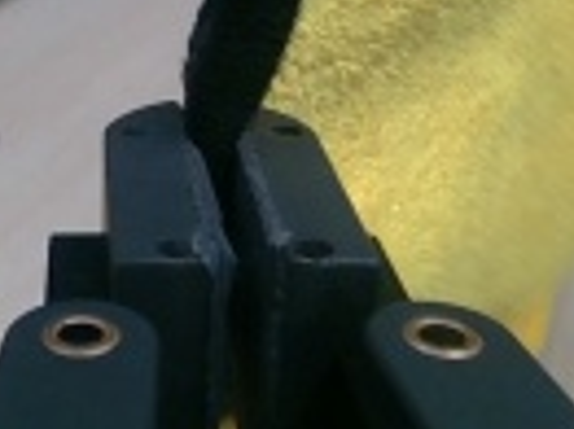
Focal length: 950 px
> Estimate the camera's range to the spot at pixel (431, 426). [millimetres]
approx. 64 millimetres
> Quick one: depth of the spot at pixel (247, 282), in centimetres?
approx. 8.6 centimetres
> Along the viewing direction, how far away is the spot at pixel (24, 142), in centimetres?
approx. 50.2 centimetres
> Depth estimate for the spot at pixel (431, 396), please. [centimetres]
approx. 6.7 centimetres
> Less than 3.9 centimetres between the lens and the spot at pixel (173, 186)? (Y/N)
N
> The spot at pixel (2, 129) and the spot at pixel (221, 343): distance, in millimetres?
approx. 456 millimetres
